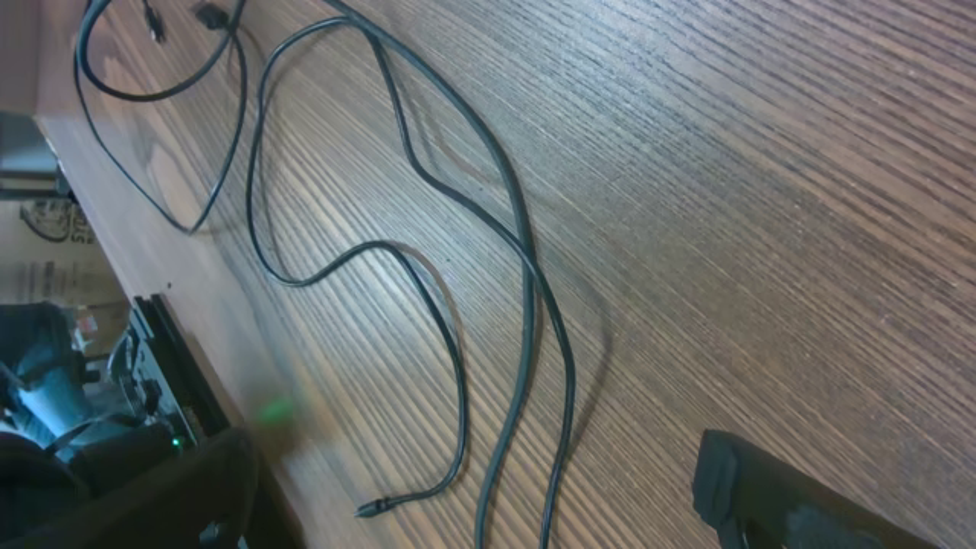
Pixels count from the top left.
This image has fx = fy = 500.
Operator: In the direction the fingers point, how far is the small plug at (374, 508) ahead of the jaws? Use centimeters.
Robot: about 11.8 centimeters
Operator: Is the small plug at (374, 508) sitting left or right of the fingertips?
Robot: left
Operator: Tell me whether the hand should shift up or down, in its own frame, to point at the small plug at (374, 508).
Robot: down
